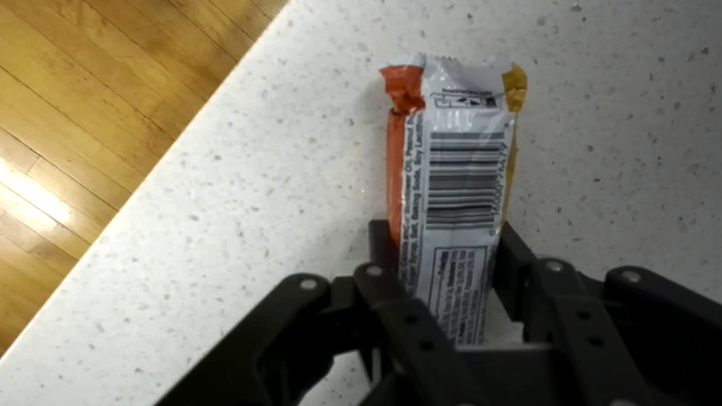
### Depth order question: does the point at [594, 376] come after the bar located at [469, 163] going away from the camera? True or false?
false

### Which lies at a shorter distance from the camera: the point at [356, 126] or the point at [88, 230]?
the point at [356, 126]

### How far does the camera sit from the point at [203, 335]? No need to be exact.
191 mm

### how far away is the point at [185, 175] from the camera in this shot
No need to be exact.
168 mm

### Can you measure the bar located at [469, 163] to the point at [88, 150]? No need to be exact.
1102 mm

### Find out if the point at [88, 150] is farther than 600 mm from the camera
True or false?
true

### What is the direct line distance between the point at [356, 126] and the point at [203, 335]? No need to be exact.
111 mm

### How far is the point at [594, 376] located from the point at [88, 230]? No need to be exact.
1224 mm

